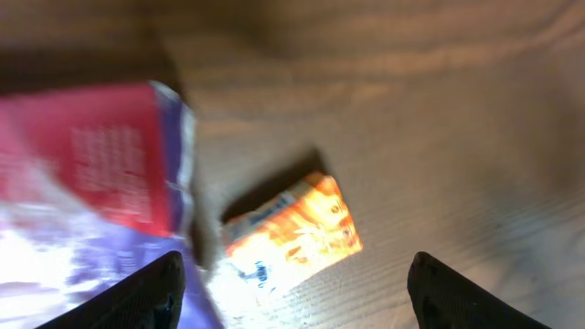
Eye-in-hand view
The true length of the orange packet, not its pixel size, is 70 mm.
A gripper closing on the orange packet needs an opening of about 49 mm.
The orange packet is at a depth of 165 mm.
